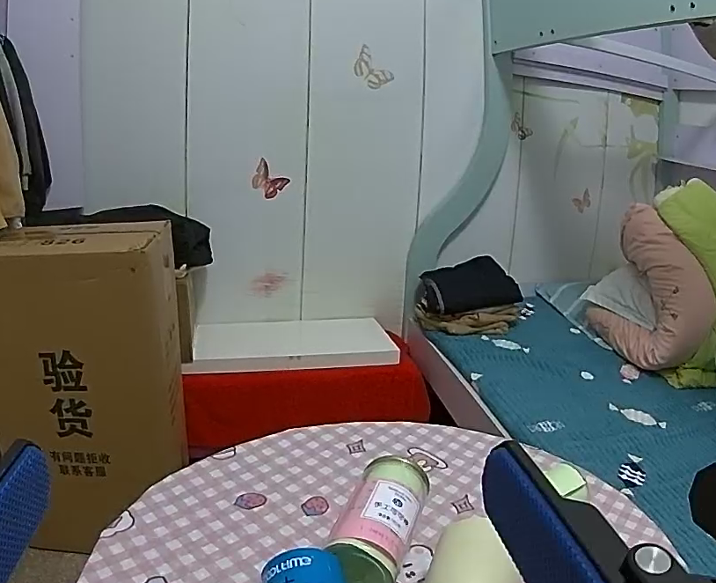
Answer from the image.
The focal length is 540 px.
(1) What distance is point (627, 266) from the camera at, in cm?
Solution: 170.8 centimetres
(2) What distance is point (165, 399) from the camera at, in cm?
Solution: 116.4 centimetres
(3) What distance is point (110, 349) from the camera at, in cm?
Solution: 107.0 centimetres
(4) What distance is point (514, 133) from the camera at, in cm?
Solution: 189.4 centimetres
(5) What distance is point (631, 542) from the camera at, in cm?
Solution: 46.1 centimetres
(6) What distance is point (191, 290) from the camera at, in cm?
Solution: 173.5 centimetres
